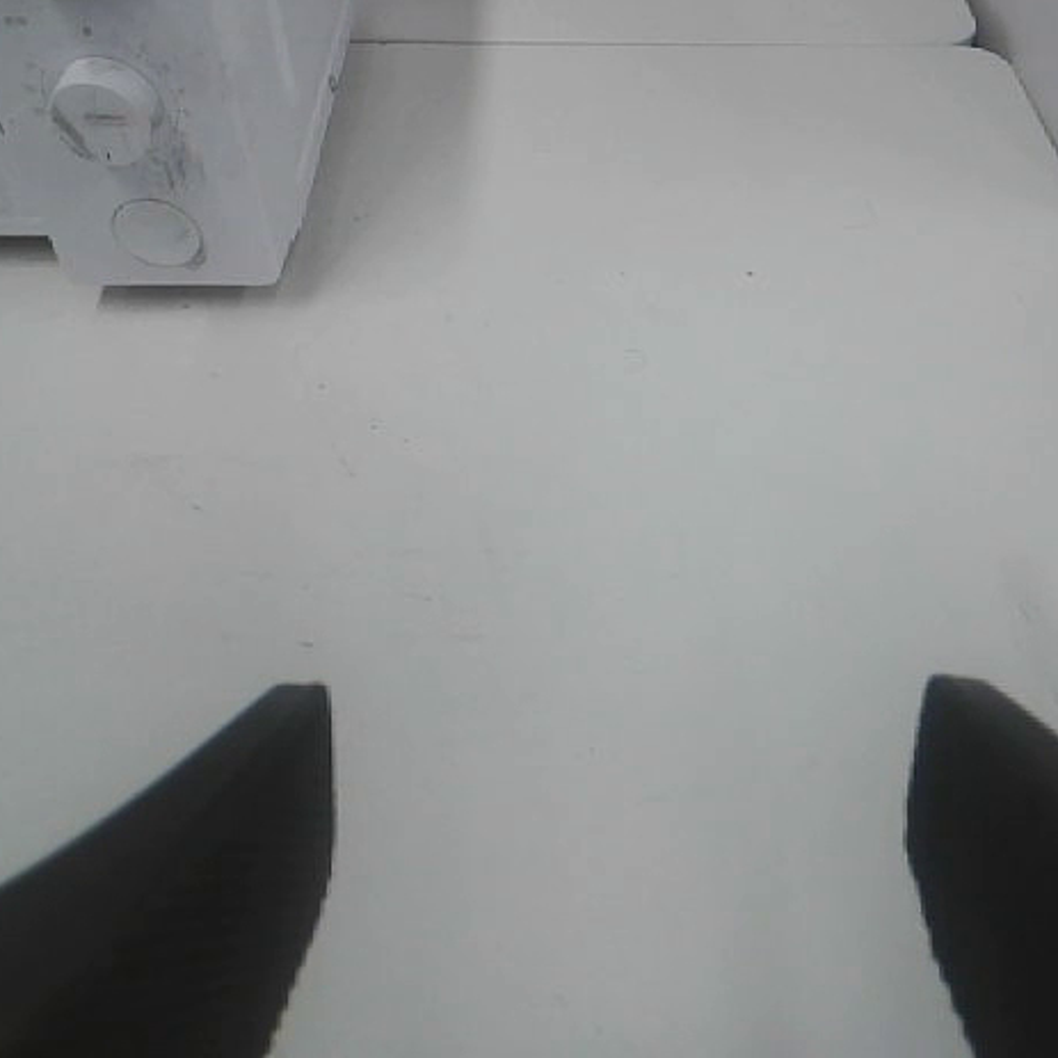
[request] Measuring sideways from the round button at (x=154, y=234), which edge of the frame, right or left, could a ruler reach in the shortest distance?
a. left b. right
[reply] a. left
[request] Suppose the robot wants the microwave at (x=129, y=110) to leave its view as fast as possible. Should it rotate the camera left or right?
a. left b. right
[reply] b. right
